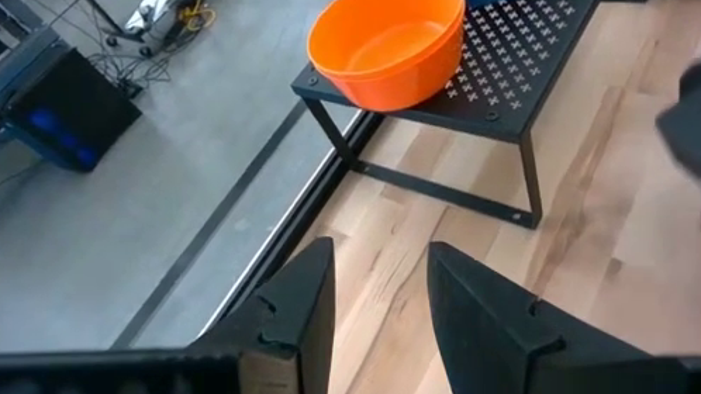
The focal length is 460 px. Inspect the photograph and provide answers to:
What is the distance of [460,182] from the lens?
45.0 centimetres

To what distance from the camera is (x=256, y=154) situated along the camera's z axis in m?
1.934

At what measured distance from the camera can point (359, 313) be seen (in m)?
0.416

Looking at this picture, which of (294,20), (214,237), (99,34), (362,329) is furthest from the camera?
(99,34)

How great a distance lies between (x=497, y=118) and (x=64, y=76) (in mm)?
2418

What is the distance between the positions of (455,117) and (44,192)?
273.5cm

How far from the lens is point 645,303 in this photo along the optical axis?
0.332 m

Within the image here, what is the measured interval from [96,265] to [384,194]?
1863 mm

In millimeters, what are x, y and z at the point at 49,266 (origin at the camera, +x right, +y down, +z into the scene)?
(-1371, 317, 2052)

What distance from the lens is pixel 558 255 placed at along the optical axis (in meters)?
0.375

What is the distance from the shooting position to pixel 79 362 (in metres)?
0.036

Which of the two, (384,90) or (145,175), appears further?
(145,175)

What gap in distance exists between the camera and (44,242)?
2176mm

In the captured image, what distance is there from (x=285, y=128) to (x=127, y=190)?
84.8 centimetres

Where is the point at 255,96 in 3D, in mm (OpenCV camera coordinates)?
(-462, -490, 2190)

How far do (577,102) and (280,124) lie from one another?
1.644 m

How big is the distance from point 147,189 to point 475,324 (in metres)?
2.244

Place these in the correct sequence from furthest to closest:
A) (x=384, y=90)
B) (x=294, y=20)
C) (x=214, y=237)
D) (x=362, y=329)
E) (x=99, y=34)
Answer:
(x=99, y=34) > (x=294, y=20) > (x=214, y=237) > (x=362, y=329) > (x=384, y=90)

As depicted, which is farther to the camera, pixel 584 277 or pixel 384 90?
pixel 584 277

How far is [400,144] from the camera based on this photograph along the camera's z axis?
507 millimetres

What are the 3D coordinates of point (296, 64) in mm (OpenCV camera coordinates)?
(-266, -652, 2206)

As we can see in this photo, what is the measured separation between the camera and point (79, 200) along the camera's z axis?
7.419 feet

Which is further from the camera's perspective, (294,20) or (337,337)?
(294,20)
